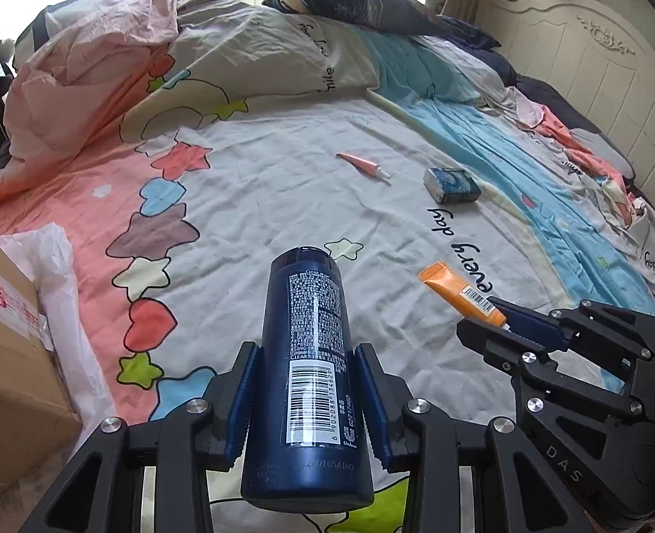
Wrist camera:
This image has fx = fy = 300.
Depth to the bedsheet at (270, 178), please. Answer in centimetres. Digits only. 31
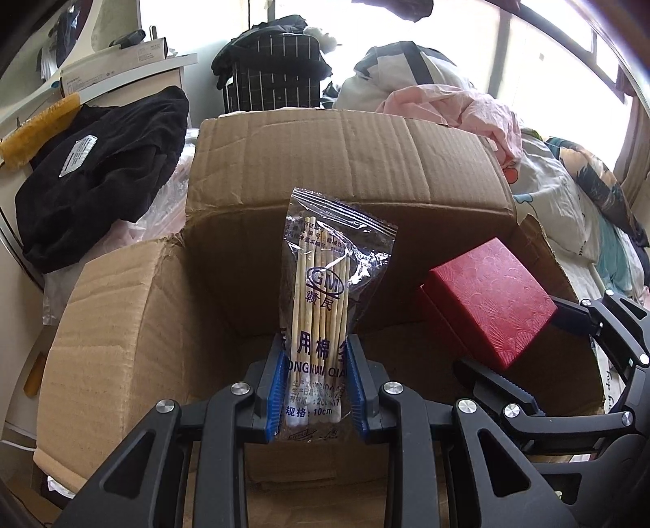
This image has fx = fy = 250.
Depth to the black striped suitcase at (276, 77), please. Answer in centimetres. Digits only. 56
